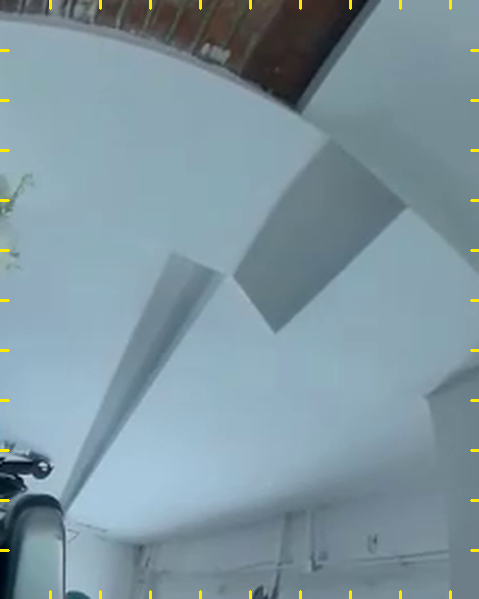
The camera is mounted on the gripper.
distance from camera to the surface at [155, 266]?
Around 1.15 metres.
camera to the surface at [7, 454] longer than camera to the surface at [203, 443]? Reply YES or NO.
YES.
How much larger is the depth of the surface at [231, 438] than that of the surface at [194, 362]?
Around 0.37 metres.
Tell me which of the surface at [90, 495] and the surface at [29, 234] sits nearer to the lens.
The surface at [29, 234].
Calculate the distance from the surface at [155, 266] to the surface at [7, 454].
Around 2.23 metres.
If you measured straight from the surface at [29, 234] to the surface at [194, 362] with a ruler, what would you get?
Around 0.74 metres.
